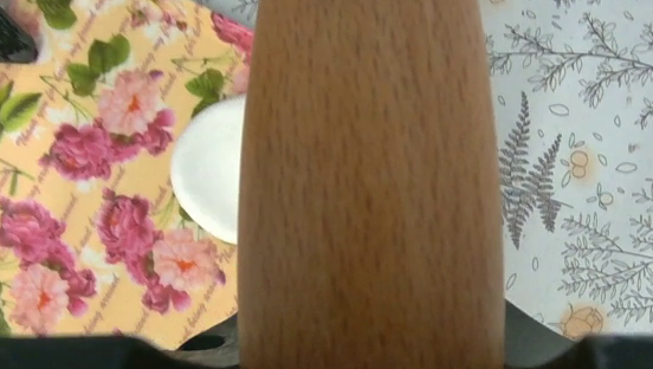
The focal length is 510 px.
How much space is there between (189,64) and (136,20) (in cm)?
3.6

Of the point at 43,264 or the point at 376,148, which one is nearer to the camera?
the point at 376,148

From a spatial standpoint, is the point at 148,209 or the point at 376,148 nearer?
the point at 376,148

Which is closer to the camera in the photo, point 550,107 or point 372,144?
point 372,144

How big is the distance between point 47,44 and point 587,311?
304mm

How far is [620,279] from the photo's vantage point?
0.795ft

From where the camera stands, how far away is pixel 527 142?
24.9cm

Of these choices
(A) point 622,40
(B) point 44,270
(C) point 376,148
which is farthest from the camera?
(B) point 44,270

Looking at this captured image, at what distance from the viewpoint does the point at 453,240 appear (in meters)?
0.052

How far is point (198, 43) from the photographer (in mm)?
266

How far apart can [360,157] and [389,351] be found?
0.020m

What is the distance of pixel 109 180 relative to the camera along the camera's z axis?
0.268 m

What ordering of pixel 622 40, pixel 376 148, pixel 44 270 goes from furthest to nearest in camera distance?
pixel 44 270 > pixel 622 40 > pixel 376 148

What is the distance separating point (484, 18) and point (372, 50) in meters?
0.221

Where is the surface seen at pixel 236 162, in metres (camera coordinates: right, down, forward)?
(-0.041, -0.010, 0.245)

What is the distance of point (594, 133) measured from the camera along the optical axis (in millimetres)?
245

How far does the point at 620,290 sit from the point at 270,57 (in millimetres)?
248

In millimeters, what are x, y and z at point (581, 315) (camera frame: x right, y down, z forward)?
(129, 66, 244)

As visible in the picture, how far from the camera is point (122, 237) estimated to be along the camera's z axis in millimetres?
266

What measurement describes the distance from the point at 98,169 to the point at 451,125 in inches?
9.77

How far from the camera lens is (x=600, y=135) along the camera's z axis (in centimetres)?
24.4

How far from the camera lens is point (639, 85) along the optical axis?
24.2 centimetres

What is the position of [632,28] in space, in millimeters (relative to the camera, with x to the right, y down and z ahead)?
(156, -79, 243)
